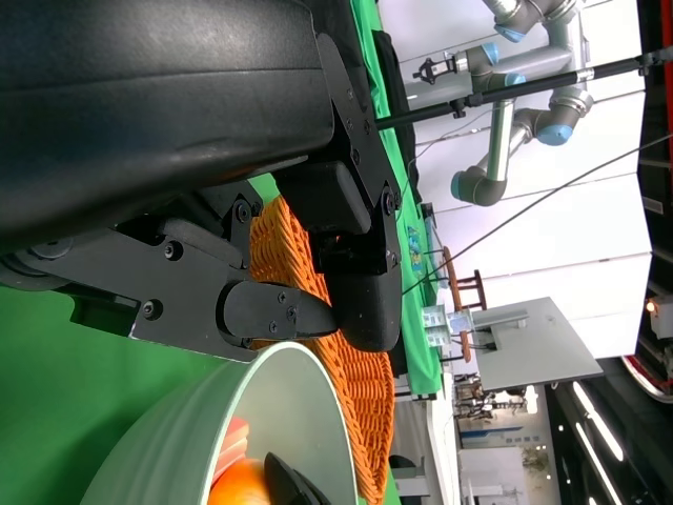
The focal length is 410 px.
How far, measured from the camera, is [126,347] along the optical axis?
23.7 centimetres

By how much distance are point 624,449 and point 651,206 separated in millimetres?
2849

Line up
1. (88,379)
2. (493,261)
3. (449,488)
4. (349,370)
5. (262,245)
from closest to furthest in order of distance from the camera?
(88,379) < (262,245) < (349,370) < (449,488) < (493,261)

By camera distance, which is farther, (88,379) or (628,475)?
(628,475)

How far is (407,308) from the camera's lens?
98.5 cm

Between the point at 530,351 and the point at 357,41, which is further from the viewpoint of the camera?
the point at 530,351

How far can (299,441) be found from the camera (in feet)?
0.899

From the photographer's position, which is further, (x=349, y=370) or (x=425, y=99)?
(x=425, y=99)

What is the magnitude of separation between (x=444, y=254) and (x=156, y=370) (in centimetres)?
114.8

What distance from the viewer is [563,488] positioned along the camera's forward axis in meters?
4.914

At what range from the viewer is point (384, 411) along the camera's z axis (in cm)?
48.1

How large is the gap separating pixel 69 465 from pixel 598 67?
0.975 meters

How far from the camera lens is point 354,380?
1.646 ft

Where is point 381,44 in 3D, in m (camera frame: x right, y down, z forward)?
(0.101, -0.560, 1.103)

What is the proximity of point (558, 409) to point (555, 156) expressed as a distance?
162.00 inches

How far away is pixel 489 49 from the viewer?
1.298 metres

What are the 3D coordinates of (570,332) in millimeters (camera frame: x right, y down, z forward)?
(770, 270, 1389)

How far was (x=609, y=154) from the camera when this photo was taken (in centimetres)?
175.9

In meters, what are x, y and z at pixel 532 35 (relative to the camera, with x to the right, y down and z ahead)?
(0.687, -0.792, 1.482)

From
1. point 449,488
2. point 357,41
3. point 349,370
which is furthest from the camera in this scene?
point 449,488

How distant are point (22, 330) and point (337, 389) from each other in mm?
202

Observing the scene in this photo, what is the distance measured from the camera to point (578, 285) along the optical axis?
197.2cm

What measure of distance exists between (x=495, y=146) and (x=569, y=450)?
487.2 centimetres
